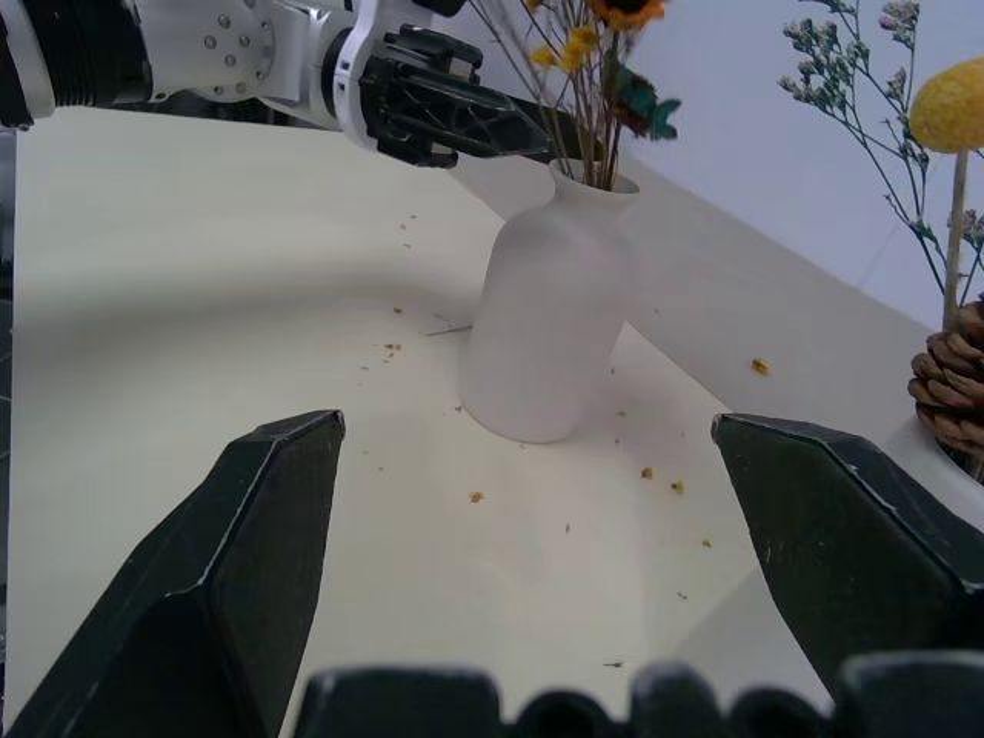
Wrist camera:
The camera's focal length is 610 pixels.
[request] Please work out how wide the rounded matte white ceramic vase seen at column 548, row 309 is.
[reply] It's about 7.4 cm across.
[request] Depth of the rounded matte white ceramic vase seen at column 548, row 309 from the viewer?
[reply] The rounded matte white ceramic vase seen at column 548, row 309 sits about 28.9 cm away.
